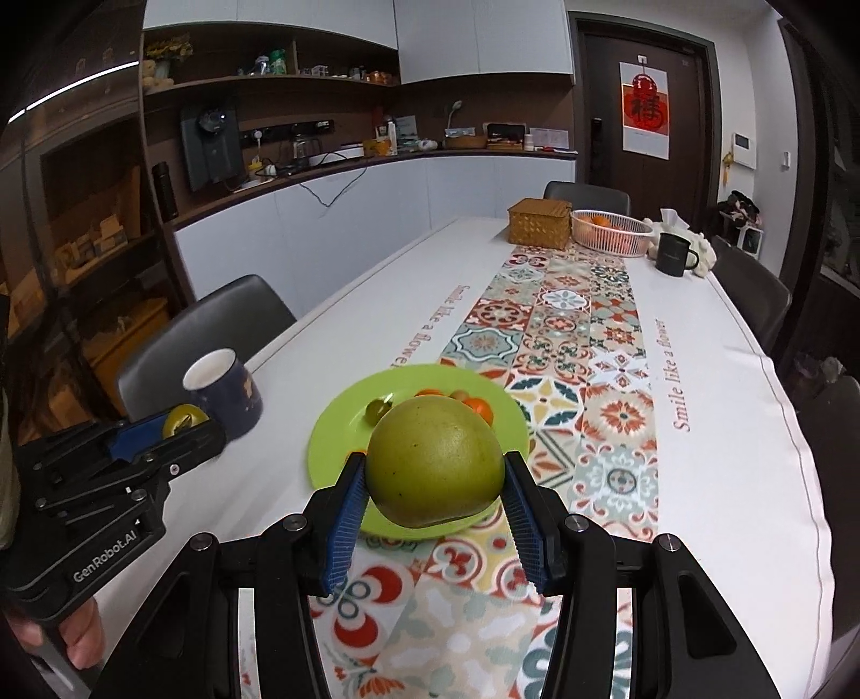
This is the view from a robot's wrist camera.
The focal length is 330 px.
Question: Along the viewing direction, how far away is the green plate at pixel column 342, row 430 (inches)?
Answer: Roughly 13.3in.

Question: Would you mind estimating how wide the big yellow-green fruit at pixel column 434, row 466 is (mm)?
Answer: Maybe 43mm.

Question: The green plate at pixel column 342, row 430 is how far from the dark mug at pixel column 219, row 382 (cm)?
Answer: That's roughly 15.0cm.

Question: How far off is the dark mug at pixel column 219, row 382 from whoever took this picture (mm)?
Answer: It's about 308mm away.

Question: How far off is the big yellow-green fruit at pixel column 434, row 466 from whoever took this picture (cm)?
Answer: Roughly 9.2cm from the viewpoint.

